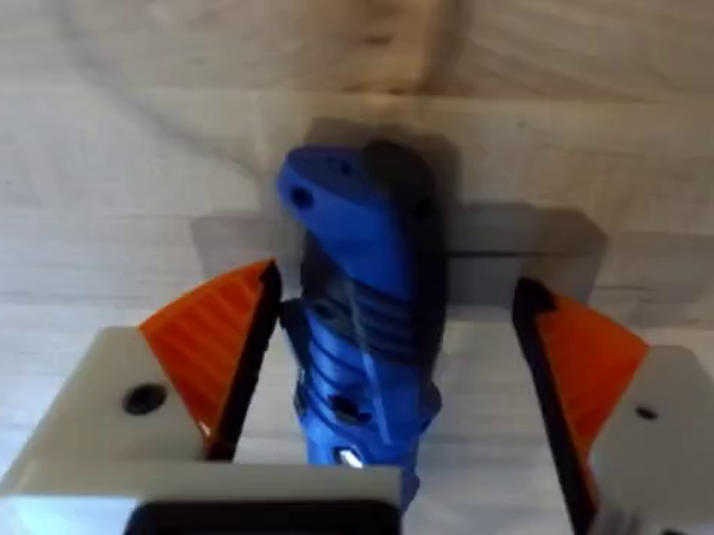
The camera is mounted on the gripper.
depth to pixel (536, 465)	0.280 meters
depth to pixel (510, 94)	0.159 meters
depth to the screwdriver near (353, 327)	0.185 meters
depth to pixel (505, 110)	0.162 meters
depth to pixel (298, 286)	0.217 meters
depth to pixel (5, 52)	0.165 meters
